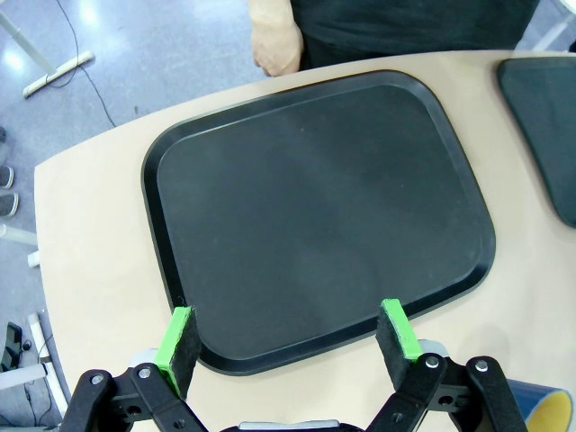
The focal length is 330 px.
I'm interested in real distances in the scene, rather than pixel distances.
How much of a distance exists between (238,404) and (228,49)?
4.722 feet

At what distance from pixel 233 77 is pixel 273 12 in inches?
41.30

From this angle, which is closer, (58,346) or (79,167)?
(58,346)

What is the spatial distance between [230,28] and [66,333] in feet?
4.902

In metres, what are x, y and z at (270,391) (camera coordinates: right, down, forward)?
(-0.016, 0.164, 0.287)

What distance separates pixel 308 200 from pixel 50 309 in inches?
12.51

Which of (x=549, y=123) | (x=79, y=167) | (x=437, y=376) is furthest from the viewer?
(x=549, y=123)

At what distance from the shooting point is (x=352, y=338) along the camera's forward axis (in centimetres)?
28.2

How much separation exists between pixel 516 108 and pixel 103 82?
5.286ft

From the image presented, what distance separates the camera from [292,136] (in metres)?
0.334

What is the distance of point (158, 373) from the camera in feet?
0.289

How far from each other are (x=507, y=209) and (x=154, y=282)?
40.5cm

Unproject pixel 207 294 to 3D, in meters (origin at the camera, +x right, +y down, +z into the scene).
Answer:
(-0.076, 0.070, 0.301)

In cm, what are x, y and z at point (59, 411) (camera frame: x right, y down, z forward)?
(-101.1, 84.6, 100.9)

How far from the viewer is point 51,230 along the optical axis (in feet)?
1.027

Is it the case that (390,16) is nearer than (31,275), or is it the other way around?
(390,16)

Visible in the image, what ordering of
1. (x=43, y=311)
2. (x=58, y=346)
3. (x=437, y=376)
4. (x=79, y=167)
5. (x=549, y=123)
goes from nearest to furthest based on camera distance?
(x=437, y=376), (x=58, y=346), (x=79, y=167), (x=549, y=123), (x=43, y=311)

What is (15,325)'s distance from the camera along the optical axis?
108.9 cm

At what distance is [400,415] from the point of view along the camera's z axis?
72 mm

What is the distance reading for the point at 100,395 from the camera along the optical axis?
7.7cm

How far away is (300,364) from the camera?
0.961 ft

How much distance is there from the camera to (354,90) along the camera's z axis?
34.7cm

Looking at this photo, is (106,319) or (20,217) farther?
(20,217)
